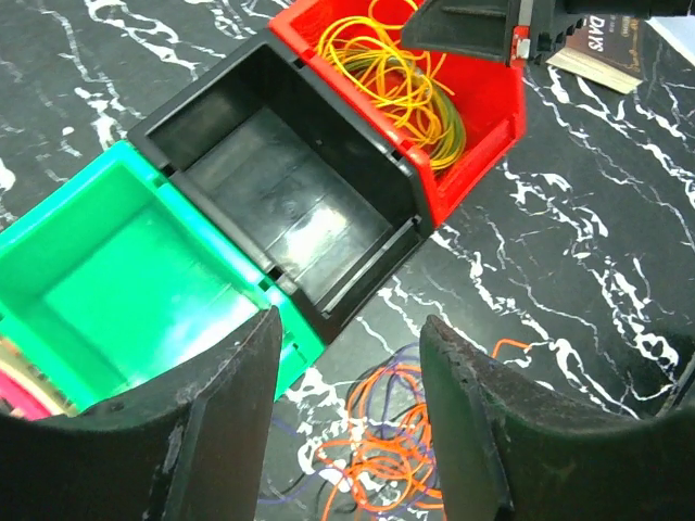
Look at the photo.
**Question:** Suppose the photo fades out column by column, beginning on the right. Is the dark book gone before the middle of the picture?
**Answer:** yes

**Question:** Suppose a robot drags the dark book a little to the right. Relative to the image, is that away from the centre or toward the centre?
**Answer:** away from the centre

